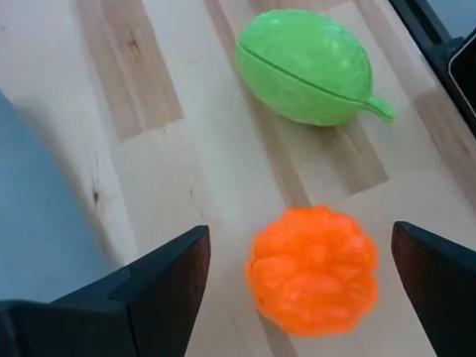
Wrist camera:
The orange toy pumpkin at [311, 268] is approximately 5.0 cm in width.
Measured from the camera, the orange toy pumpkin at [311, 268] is 11.7 cm away.
